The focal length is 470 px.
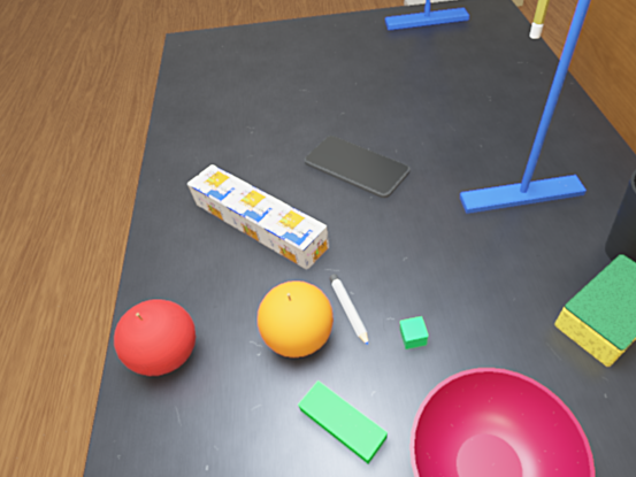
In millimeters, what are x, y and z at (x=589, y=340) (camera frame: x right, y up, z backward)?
(273, -103, -442)

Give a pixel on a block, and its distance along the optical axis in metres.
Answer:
(413, 332), 0.471 metres

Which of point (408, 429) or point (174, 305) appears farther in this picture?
point (174, 305)

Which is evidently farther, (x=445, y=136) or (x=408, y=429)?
(x=445, y=136)

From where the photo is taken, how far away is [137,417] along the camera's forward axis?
1.544 ft

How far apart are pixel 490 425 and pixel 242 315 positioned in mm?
286

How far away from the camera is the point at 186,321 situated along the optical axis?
1.572 ft

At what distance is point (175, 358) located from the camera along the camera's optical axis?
464 millimetres

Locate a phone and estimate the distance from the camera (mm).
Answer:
(358, 166), 662 mm

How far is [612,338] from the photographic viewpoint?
1.370ft

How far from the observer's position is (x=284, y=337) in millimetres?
445

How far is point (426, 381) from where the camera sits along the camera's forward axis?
45.6 centimetres

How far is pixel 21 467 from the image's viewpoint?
1.09 m

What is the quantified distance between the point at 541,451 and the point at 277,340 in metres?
0.26

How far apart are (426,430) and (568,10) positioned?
8.011 feet

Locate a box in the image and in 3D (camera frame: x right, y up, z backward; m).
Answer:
[260, 216], at (-0.068, 0.025, -0.574)

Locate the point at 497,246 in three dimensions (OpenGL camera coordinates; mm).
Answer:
(220, -10, -554)

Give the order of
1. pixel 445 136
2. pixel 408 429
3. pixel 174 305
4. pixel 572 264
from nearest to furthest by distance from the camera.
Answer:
pixel 408 429
pixel 174 305
pixel 572 264
pixel 445 136

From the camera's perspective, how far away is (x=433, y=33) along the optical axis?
2.935 feet

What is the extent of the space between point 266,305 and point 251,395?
9.5 cm

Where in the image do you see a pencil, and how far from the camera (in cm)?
(349, 308), 51.1 cm
